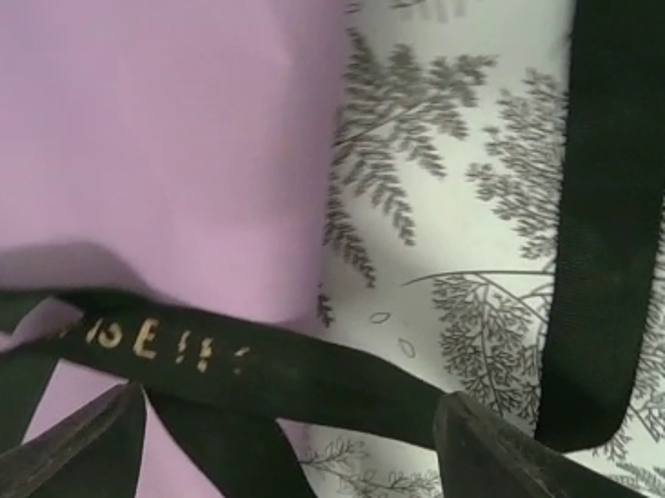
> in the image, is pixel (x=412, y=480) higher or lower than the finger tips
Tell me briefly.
Pixel (x=412, y=480) is lower in the image.
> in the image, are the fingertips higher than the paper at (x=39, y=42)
No.
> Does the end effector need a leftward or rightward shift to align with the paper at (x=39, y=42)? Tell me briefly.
Left, judging by the image.
